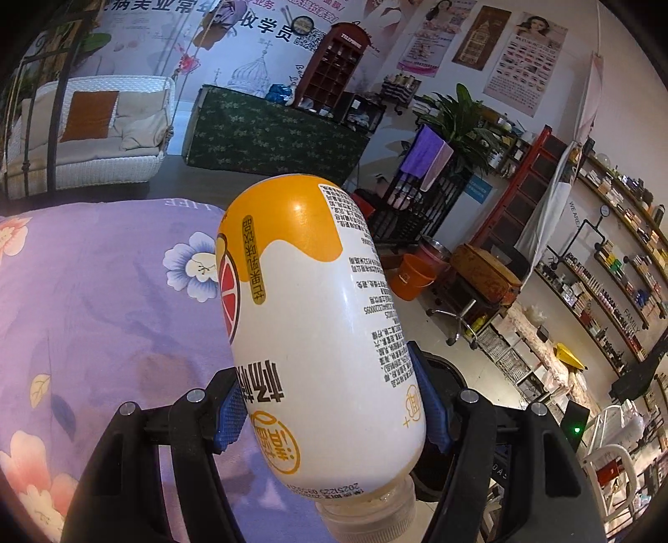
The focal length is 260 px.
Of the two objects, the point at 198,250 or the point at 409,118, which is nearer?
the point at 198,250

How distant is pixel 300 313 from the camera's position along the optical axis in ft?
0.254

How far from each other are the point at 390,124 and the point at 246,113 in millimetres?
1649

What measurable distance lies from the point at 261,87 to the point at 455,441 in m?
2.896

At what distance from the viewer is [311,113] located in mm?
2266

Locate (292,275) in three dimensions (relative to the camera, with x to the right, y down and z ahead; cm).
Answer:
(-1.3, -0.2, 7.9)

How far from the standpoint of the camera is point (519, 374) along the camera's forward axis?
1.572m

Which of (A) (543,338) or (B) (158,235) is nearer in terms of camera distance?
(B) (158,235)

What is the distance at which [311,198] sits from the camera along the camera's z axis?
0.088 metres

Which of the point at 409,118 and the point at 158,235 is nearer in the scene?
the point at 158,235

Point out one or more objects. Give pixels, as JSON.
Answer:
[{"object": "purple flowered tablecloth", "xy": [92, 301]}]

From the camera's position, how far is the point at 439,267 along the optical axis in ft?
6.645

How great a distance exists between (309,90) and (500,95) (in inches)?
78.12

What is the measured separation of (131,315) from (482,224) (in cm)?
227.5

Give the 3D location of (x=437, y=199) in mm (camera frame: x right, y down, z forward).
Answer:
(978, -779, 2237)

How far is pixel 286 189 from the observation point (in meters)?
0.089

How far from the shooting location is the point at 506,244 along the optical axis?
67.28 inches

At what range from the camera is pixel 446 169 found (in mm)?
1665
